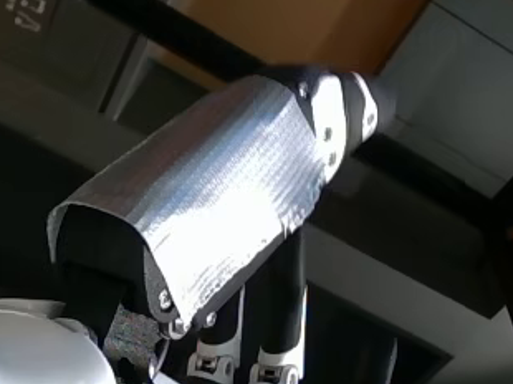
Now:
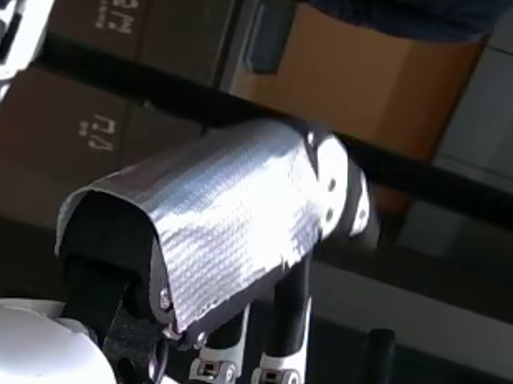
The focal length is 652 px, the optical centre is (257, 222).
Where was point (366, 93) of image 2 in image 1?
[307, 24]
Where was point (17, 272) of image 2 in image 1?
out of view
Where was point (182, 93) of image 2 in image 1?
out of view
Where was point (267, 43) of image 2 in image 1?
out of view
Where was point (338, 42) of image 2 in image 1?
out of view
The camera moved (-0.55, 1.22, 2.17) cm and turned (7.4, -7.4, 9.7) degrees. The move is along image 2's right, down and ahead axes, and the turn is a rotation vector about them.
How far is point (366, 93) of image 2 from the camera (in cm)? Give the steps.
Match in image 1: (307, 24)
Lens distortion: small
Without the rotation = (307, 24) rotated by (-7.4, 7.4, -9.7) degrees = (363, 98)
Shift in y = 98 - 93 = 5 px, too small to triangulate
Estimated depth ≈ 222.0 cm
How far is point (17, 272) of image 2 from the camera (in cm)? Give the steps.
Match in image 1: out of view, so can't triangulate
Estimated depth ≈ 306.6 cm
